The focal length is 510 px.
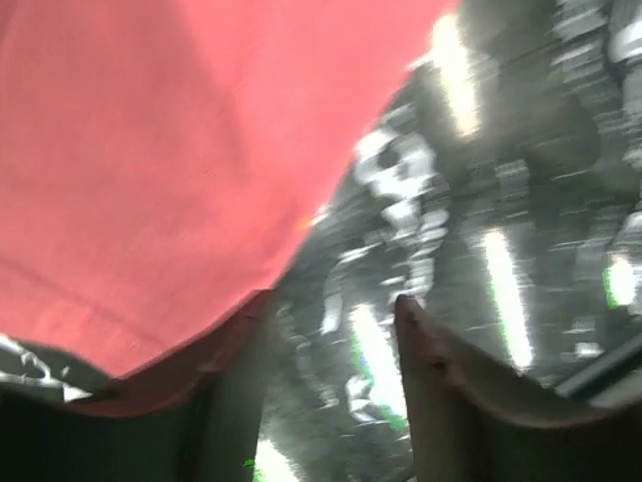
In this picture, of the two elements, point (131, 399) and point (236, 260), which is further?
point (236, 260)

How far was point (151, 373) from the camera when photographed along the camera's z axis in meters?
0.09

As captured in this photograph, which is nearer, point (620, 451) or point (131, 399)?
point (620, 451)

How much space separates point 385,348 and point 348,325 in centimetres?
2.7

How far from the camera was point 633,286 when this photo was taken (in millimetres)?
288

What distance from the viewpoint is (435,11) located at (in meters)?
0.18

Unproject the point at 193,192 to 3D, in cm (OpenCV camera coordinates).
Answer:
(-4.4, -1.7, 17.8)

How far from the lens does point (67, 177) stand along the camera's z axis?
16.2 centimetres

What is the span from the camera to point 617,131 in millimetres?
233

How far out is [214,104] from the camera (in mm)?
167

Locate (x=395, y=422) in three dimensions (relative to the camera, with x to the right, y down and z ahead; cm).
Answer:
(4.0, 9.6, 26.8)

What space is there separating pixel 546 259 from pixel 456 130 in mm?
94

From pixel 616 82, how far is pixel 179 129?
18.8cm

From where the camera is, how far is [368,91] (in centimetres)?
18.3

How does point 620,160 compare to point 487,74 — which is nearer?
point 487,74

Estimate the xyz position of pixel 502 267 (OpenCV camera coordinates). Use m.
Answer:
(0.088, 0.013, 0.245)

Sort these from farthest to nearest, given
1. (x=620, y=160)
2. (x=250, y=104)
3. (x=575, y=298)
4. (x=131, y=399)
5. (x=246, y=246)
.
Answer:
(x=575, y=298), (x=620, y=160), (x=246, y=246), (x=250, y=104), (x=131, y=399)

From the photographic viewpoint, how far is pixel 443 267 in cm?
23.3

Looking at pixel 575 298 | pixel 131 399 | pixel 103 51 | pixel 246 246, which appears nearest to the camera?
pixel 131 399

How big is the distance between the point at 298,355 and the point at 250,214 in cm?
7.2

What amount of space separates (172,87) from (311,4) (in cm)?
5.1

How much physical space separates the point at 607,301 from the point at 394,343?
0.14m

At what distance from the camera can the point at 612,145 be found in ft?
0.77
